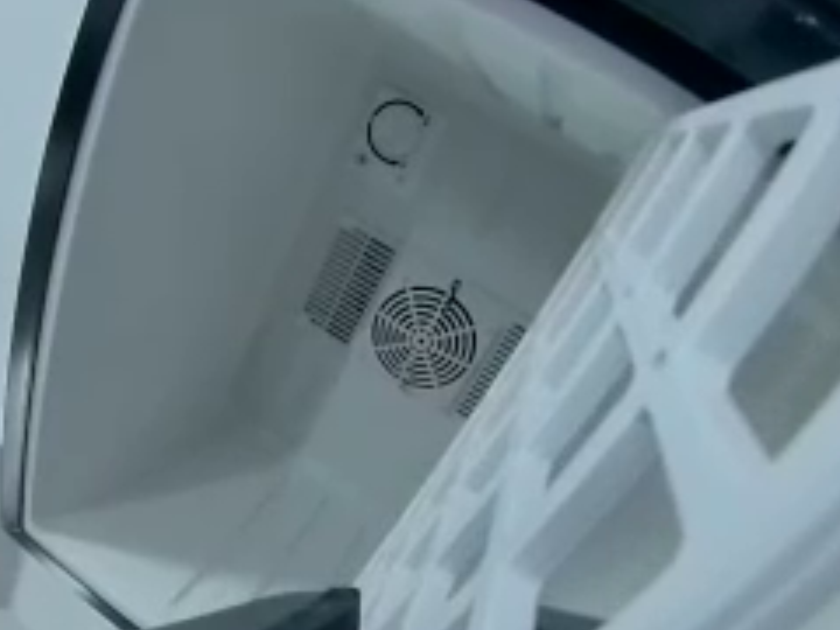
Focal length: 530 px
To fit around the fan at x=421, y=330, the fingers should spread 78 mm.
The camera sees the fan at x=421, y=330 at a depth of 392 mm.
